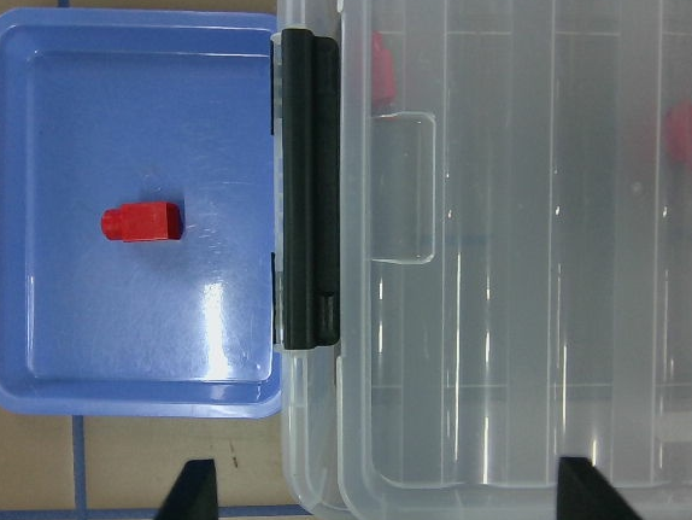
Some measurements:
the red block at x=142, y=222 z-depth - 18.0 inches
viewer distance to the spot at x=3, y=421 - 19.3 inches
camera range to the spot at x=215, y=27 - 18.1 inches
closest between the spot at x=306, y=82 and the spot at x=269, y=257 - the spot at x=306, y=82
the spot at x=240, y=278 depth (from camera) - 19.2 inches
the spot at x=597, y=451 vs the spot at x=62, y=235 nearer - the spot at x=597, y=451
